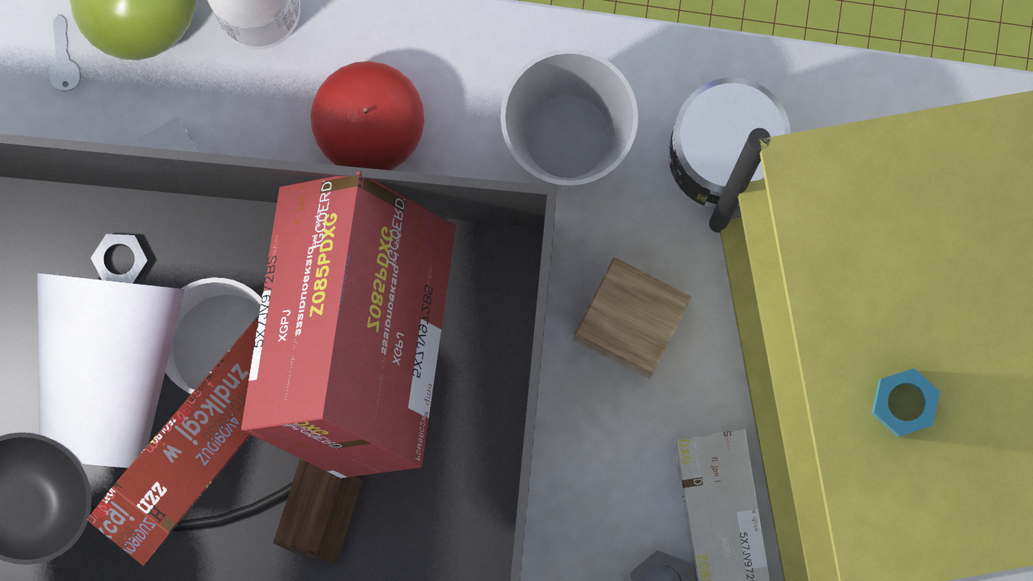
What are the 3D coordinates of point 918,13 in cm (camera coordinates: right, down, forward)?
(35.0, -24.1, 362.8)

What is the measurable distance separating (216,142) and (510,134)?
8.48 inches

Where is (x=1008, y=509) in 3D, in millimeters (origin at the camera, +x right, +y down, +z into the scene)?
(263, 117, 2234)

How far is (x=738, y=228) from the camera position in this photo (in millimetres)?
2713

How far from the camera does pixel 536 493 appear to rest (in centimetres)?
271.7

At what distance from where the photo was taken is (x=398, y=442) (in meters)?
2.507

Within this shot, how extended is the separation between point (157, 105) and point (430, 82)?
0.180m

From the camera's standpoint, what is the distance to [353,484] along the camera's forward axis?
2684 millimetres

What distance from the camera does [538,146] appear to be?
273.1 cm

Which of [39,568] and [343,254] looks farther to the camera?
[39,568]

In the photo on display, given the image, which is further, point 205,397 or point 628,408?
point 628,408

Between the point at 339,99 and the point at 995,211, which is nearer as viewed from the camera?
the point at 995,211

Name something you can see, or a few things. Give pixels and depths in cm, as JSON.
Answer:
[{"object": "can", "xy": [719, 134], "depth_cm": 262.5}]

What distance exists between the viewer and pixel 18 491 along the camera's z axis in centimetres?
255.7

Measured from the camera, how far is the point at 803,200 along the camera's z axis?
7.372 ft

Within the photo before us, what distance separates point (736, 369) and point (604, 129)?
0.589 feet

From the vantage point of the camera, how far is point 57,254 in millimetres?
2727

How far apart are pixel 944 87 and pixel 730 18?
35.49 inches
